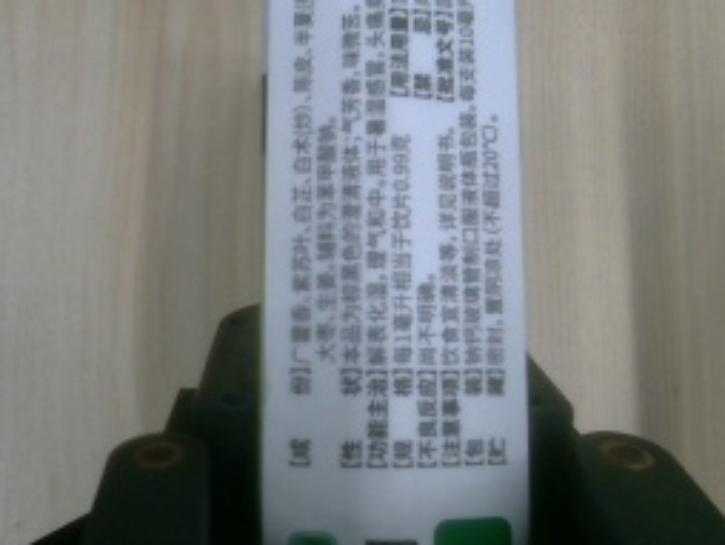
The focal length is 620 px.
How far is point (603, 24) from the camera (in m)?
0.169
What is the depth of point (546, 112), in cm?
16.7
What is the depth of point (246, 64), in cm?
16.2
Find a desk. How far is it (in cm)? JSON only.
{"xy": [107, 184], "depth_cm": 15.8}
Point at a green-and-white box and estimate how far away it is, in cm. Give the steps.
Location: (392, 255)
Edges: (264, 311), (523, 311)
Apparent size = 523 - 264 = 259 px
Physical size ~ 2.9 cm
Depth = focal length * physical size / apparent size = 620 * 2.9 / 259 = 6.9 cm
